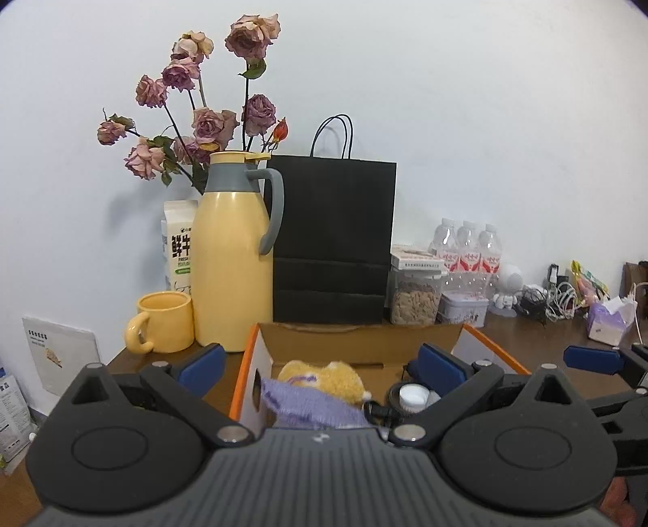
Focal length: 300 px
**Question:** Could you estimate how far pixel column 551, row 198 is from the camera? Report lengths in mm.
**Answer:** About 679 millimeters.

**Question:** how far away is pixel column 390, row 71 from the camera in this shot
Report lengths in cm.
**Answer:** 59.5 centimeters.

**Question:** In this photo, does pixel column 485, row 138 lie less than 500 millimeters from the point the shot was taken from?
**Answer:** Nope.

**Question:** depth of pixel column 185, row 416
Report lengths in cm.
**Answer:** Roughly 6.4 centimeters from the viewpoint.

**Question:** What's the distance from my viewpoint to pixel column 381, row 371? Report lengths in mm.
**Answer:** 432 millimeters.

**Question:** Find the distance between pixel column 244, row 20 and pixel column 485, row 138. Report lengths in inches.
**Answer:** About 24.6 inches, straight-line.

